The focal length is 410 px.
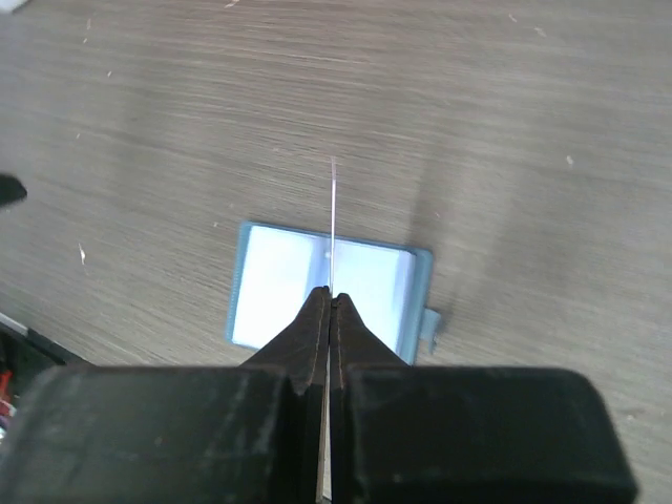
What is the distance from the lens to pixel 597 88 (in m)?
0.26

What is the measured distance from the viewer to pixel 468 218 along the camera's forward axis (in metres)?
0.29

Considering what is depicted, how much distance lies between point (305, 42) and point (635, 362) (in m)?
0.33

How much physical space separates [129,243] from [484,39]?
35.4 centimetres

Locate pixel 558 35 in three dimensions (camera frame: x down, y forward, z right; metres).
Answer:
(-0.144, 0.271, 0.147)

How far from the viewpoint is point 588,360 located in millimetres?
257

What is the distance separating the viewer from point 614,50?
0.26 meters

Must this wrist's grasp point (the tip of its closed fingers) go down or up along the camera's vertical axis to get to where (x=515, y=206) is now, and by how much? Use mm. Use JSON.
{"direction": "up", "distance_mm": 49}

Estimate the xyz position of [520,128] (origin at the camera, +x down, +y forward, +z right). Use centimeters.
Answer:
(-8.3, 27.7, 12.4)

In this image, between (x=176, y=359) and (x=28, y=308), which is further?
(x=28, y=308)

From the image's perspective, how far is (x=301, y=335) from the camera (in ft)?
0.33

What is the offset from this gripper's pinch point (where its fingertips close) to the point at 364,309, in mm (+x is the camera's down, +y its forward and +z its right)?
(24, 152, 23)

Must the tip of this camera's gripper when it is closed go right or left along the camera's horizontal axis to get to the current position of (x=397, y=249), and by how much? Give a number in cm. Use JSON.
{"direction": "right", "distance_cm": 4.6}

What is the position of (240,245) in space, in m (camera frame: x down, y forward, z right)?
(-0.005, 0.342, -0.080)

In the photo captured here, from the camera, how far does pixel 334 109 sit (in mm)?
327

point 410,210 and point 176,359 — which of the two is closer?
point 410,210

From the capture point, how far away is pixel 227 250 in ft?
1.17

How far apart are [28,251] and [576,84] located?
541 mm

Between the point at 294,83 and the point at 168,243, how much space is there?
7.22 inches

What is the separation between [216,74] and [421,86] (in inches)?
7.38

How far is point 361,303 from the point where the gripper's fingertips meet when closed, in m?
0.16

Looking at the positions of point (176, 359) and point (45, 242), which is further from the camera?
point (45, 242)

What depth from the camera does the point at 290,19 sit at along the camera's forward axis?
345mm

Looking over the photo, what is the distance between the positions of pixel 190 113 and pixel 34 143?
0.22 m

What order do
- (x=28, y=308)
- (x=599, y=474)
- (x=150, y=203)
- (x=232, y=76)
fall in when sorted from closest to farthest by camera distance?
1. (x=599, y=474)
2. (x=232, y=76)
3. (x=150, y=203)
4. (x=28, y=308)

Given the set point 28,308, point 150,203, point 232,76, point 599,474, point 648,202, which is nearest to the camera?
point 599,474

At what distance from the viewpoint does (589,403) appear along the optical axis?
1.29 inches
